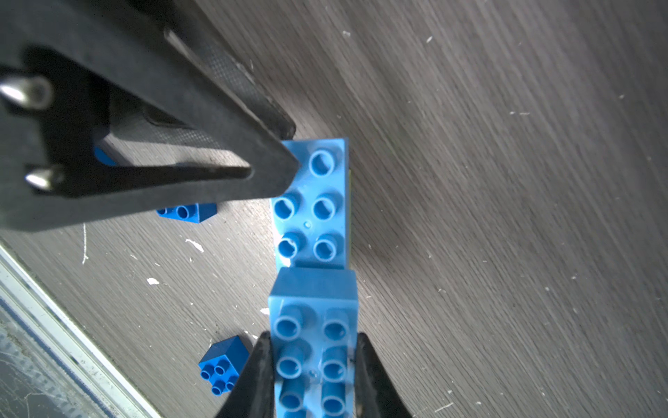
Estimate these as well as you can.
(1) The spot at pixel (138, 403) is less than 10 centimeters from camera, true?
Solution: no
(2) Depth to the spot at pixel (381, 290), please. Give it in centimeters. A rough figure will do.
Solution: 16 centimeters
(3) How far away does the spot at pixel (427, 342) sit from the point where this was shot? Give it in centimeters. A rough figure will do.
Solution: 17 centimeters
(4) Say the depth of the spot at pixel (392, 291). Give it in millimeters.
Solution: 161 millimeters
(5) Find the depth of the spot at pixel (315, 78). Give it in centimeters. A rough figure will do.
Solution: 13 centimeters
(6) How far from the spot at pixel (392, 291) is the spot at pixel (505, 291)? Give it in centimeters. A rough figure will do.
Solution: 7 centimeters
